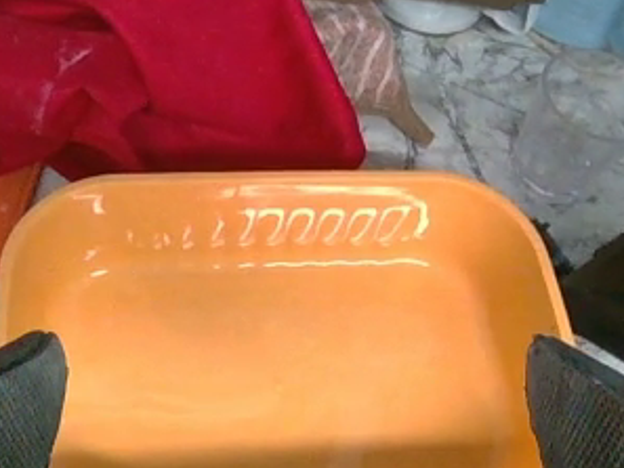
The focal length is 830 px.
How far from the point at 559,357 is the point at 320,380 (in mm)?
274

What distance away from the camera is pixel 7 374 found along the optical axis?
0.396 ft

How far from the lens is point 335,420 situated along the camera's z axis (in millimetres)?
390

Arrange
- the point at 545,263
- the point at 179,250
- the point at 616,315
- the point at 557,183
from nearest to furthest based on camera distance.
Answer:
the point at 616,315 < the point at 545,263 < the point at 179,250 < the point at 557,183

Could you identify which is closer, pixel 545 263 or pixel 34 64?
pixel 34 64

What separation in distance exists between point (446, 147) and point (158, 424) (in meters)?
0.236

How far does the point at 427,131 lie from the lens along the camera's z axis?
0.492 m

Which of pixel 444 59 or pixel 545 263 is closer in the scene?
pixel 545 263

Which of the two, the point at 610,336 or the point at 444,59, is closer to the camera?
the point at 610,336

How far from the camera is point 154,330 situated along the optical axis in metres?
0.400

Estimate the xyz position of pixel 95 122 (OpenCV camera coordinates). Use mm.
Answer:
(-100, -51, 381)

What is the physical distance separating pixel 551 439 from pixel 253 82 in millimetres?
333

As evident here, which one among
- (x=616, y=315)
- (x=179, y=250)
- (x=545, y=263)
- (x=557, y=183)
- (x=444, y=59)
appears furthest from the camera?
(x=444, y=59)

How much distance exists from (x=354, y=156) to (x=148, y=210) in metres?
0.126

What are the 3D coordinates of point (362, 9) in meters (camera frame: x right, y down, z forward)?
(0.029, -0.131, 0.483)

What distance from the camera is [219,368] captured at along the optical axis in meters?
0.395

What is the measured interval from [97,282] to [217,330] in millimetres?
64

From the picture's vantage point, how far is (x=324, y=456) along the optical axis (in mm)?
381

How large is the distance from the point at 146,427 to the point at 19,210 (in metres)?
0.133

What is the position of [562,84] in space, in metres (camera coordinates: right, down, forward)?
(0.157, -0.094, 0.522)

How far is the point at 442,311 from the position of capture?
1.401ft

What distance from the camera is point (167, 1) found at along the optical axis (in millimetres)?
401

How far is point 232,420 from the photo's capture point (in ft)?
1.257
